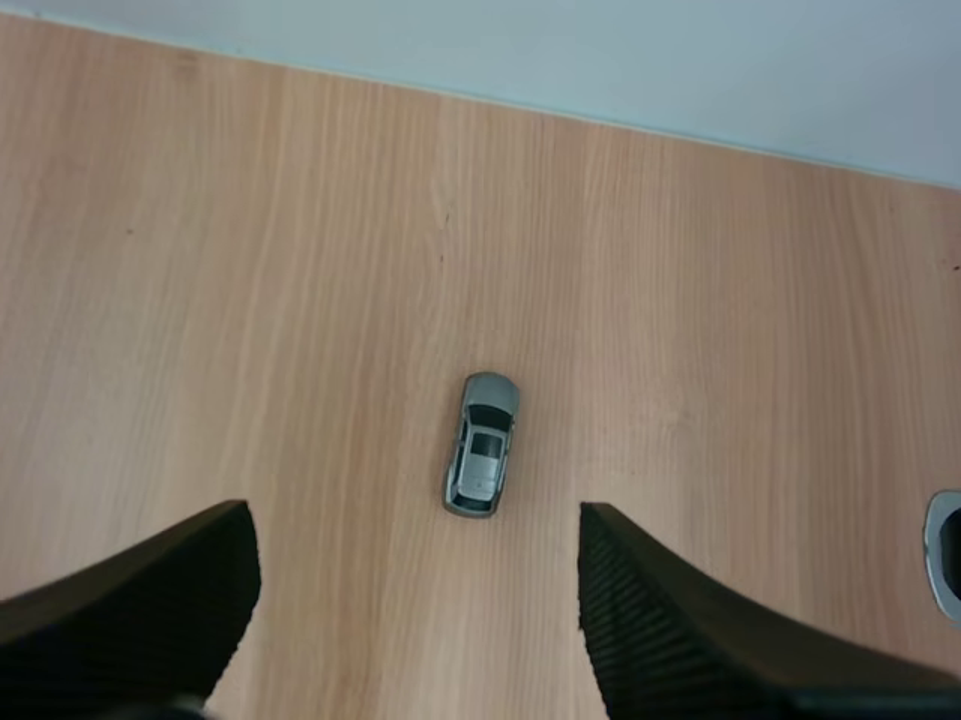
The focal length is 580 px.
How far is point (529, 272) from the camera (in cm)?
30.6
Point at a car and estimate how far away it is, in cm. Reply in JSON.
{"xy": [491, 398], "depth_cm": 27.4}
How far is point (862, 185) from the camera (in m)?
0.355
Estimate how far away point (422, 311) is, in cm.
29.2
